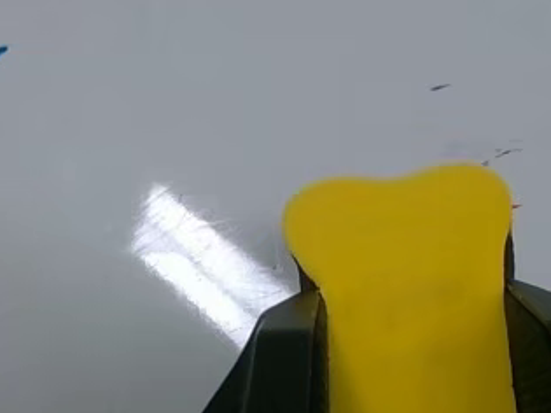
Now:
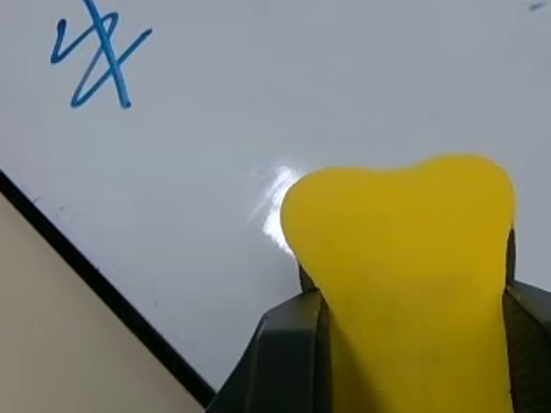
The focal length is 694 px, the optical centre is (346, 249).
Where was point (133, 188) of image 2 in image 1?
out of view
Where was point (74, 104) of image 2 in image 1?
out of view
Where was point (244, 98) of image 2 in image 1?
[106, 142]
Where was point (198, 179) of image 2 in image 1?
[41, 230]
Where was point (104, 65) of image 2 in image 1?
out of view
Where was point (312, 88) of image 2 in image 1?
[187, 141]
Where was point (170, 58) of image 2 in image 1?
[24, 84]
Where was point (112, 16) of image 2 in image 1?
out of view
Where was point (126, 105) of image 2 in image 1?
out of view
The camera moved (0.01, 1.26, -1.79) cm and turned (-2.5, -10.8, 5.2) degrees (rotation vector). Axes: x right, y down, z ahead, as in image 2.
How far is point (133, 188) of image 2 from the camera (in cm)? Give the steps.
In image 1: out of view, so can't triangulate
Depth by eye ≈ 19.1 cm
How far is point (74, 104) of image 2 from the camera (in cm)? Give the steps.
In image 1: out of view, so can't triangulate
Depth by eye ≈ 20.8 cm
